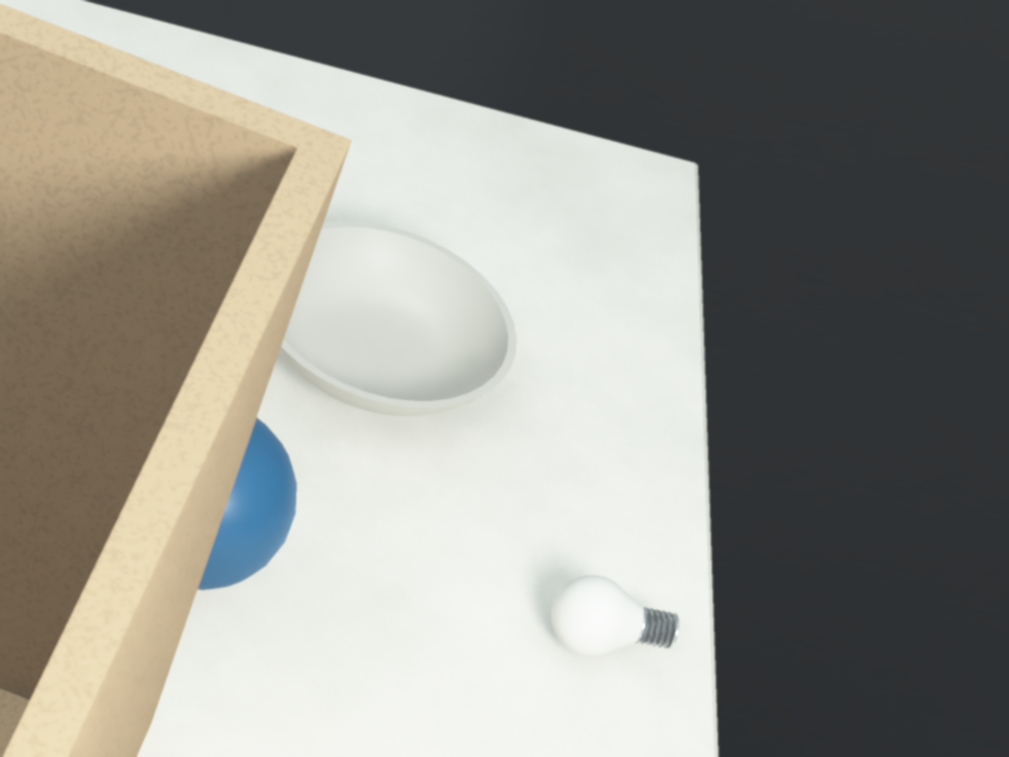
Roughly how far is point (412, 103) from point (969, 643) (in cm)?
107.8

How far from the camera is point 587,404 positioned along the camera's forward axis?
1.056 meters

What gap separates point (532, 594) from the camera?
0.980m

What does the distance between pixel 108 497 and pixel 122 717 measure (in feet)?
0.375

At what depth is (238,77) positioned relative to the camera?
1.133 metres

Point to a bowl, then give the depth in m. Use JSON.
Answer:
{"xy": [397, 323], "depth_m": 1.051}

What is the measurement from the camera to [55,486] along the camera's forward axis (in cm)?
82.9

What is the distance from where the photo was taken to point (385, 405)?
3.257ft

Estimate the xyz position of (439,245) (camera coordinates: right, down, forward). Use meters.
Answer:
(-0.022, -0.045, 1.059)

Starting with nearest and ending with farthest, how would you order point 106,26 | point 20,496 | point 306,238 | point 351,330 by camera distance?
point 306,238 < point 20,496 < point 351,330 < point 106,26

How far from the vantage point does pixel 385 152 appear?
1.126 metres

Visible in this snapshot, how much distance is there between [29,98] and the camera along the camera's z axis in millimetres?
753

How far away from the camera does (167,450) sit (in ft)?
2.148

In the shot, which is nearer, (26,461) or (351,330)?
(26,461)

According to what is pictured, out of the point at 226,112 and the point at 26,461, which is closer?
the point at 226,112

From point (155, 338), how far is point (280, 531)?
13.9 centimetres

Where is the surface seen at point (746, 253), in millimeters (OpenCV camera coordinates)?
(186, -96, 2384)

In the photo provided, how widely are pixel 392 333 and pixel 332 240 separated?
0.124 ft
